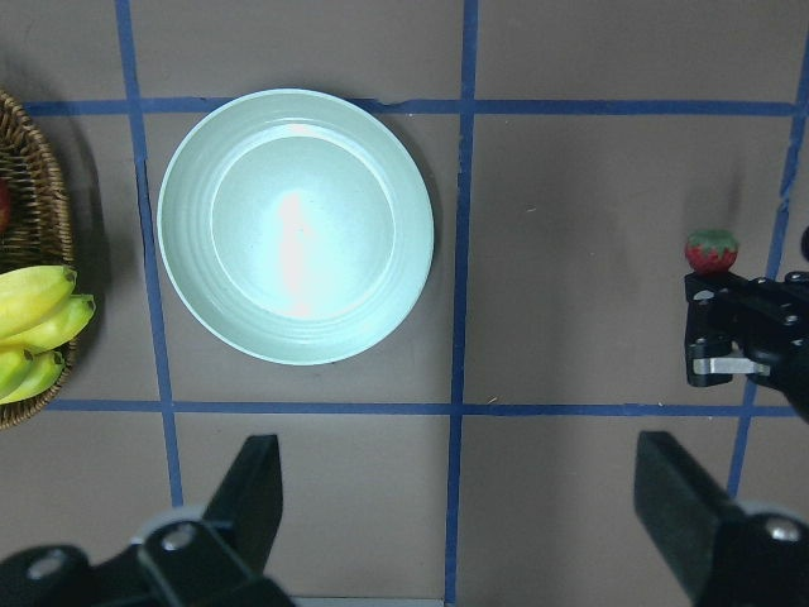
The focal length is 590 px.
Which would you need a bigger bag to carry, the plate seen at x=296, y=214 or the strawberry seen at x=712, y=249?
the plate
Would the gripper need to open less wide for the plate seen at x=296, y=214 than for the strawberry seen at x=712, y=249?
no
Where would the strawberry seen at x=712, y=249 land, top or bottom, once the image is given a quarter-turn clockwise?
bottom
